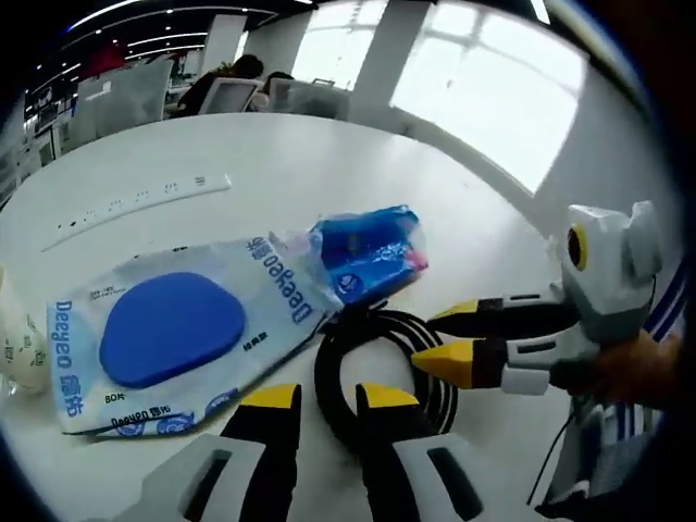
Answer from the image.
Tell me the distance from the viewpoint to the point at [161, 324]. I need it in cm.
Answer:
11.6 cm.
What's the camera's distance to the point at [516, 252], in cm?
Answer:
41.3 cm.
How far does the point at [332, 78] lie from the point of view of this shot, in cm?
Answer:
247.3 cm.
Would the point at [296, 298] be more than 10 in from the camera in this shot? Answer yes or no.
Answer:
No.
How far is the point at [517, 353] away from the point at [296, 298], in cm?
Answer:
15.0 cm.
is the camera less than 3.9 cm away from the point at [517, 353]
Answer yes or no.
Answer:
No.
